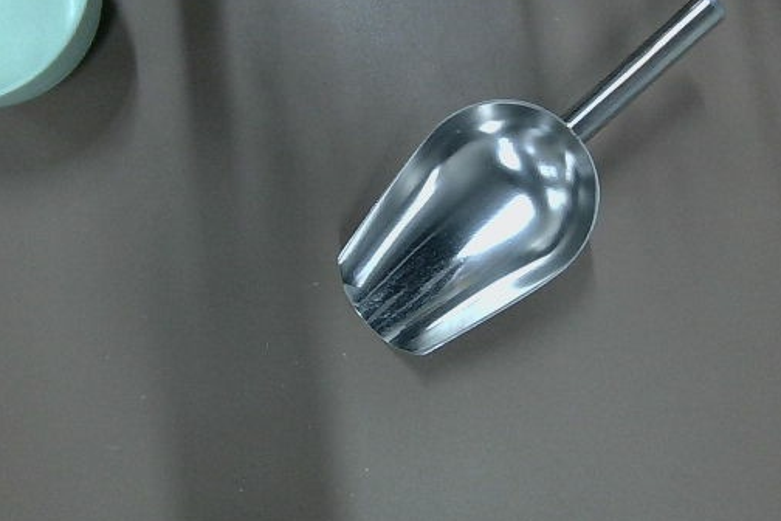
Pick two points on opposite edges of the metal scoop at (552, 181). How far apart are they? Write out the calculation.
True size ≈ 8.2 cm
Opposite edges: (500, 99), (589, 238)
Size in the image = sqrt((589 - 500)^2 + (238 - 99)^2) = 165 px
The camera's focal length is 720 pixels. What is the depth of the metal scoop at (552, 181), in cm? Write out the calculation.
Depth = focal length * true size / size in the image = 720 * 8.2 / 165 = 35.8 cm
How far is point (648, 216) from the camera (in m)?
0.395
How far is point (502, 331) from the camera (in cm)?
39.3
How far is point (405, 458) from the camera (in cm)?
39.0
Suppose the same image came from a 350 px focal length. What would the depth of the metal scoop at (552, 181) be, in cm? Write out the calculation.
Depth = focal length * true size / size in the image = 350 * 8.2 / 165 = 17.4 cm
